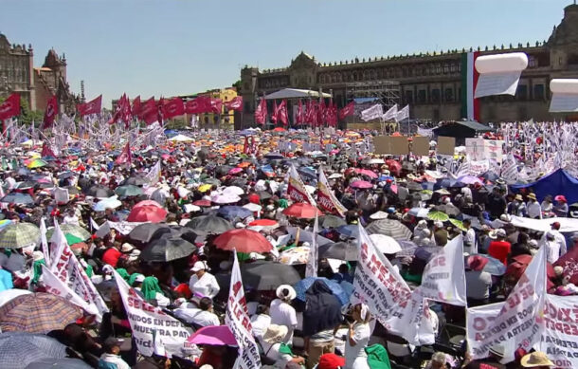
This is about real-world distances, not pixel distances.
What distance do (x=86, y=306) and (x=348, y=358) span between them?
8.60 feet

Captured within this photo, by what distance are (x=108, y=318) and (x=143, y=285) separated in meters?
1.05

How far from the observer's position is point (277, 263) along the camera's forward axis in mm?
7926

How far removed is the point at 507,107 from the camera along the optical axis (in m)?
65.2

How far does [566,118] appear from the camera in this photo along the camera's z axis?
180 ft

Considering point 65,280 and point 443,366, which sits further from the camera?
point 65,280

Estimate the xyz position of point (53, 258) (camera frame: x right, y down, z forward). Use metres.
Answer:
(-2.55, 0.80, 7.16)

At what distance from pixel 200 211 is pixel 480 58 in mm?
10375

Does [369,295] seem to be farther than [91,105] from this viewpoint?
No

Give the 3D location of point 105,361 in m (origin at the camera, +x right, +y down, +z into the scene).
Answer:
(-1.43, 1.39, 5.16)

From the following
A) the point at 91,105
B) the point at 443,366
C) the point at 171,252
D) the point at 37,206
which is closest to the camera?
the point at 443,366

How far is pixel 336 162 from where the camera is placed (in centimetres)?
2391

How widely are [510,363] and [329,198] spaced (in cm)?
537

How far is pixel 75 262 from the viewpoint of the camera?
679 centimetres

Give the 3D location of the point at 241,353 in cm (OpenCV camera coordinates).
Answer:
(-37, 132, 516)

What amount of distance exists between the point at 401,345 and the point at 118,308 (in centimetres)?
276

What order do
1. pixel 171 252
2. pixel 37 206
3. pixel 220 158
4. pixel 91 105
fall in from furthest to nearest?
pixel 91 105
pixel 220 158
pixel 37 206
pixel 171 252

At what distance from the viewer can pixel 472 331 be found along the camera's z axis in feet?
18.4

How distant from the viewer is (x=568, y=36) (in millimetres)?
62500

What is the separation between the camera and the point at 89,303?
6625mm

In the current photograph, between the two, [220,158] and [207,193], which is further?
[220,158]

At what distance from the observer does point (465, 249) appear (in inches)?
361

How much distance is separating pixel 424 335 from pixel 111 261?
4624 millimetres
